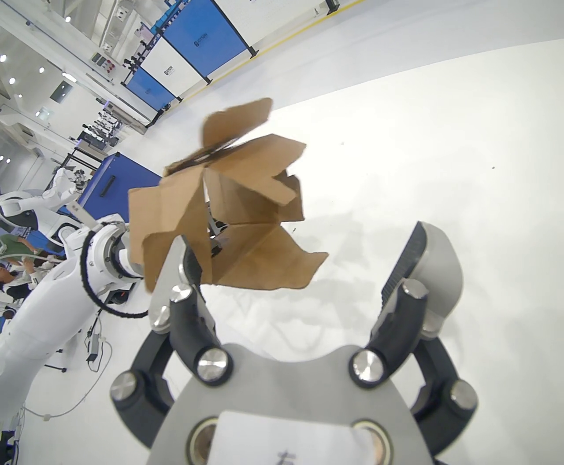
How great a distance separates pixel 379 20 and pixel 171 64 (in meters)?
4.09

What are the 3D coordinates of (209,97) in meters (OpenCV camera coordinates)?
(-1.418, -2.384, 3.818)

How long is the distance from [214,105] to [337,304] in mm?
3947

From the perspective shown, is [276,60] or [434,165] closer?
[434,165]

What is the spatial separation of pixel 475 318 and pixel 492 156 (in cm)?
21.5

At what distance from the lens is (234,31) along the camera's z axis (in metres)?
3.11

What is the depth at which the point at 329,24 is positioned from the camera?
231.5 centimetres

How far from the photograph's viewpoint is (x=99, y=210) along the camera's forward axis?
45.30 inches

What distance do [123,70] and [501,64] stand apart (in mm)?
7380

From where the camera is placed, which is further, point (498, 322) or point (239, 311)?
point (239, 311)

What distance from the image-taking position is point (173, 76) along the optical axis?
428.5cm

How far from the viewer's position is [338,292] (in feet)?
1.03

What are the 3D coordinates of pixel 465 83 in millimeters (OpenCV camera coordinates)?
(304, -245, 344)

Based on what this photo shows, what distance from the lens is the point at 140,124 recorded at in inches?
215.59

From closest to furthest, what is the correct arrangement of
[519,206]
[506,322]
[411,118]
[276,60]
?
1. [506,322]
2. [519,206]
3. [411,118]
4. [276,60]

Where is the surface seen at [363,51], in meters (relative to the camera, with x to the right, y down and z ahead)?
(0.650, -1.483, 1.737)

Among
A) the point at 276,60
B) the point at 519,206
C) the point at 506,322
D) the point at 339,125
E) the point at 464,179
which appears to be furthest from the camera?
the point at 276,60

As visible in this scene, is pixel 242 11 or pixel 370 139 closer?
pixel 370 139

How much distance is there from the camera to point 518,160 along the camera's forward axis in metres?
0.26

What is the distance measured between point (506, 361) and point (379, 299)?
131 millimetres

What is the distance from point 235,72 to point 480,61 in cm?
414.0

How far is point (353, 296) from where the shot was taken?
0.986 feet

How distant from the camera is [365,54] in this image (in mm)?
1697
